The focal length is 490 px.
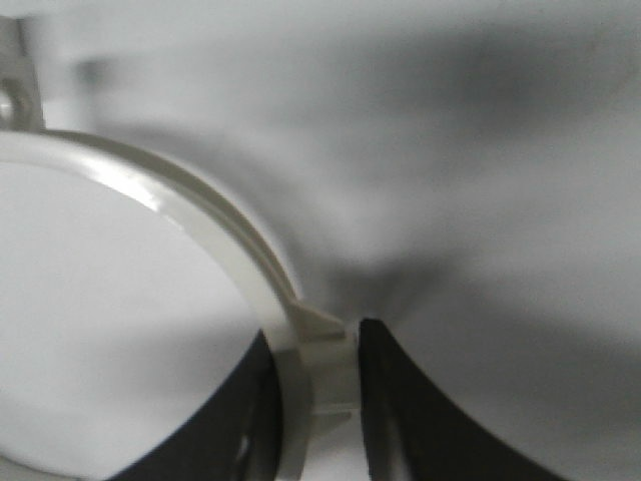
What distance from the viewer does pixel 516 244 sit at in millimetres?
128

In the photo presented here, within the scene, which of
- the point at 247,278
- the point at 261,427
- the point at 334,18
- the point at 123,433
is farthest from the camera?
the point at 123,433

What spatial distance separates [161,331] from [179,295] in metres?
0.012

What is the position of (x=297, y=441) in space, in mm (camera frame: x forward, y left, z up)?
(101, 4, -43)

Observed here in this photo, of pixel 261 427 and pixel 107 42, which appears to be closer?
pixel 261 427

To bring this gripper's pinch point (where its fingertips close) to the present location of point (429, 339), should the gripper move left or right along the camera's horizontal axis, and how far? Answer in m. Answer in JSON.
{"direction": "right", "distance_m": 0.027}

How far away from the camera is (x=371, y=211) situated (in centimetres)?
12.9

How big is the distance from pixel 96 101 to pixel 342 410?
0.319ft

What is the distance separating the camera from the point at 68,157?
95 mm

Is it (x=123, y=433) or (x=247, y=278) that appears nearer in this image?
(x=247, y=278)

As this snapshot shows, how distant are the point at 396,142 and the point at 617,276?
66 millimetres

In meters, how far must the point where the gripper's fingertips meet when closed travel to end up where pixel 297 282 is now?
0.026

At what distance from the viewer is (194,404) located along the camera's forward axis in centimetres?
14.3

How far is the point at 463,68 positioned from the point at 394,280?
0.056m

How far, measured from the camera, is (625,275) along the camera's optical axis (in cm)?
12.7

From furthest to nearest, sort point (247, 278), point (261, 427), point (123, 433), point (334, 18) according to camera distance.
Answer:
point (123, 433)
point (334, 18)
point (247, 278)
point (261, 427)

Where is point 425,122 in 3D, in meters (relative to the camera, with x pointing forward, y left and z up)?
(0.123, -0.027, 0.026)

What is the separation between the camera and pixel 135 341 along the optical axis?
0.462 ft

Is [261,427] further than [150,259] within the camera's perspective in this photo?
No

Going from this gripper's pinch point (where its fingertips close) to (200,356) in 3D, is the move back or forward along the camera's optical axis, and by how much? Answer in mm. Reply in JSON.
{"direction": "forward", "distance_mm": 24}

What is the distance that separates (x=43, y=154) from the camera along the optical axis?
0.096 m

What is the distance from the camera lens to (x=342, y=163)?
0.416 ft

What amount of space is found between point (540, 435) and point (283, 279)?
8.8cm

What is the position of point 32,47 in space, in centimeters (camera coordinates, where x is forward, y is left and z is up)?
(12.6, 7.2, 4.6)

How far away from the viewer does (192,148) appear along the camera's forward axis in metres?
0.129

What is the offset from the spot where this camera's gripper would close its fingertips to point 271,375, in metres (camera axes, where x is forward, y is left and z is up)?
(-0.025, 0.011, 0.005)

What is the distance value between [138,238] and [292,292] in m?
0.052
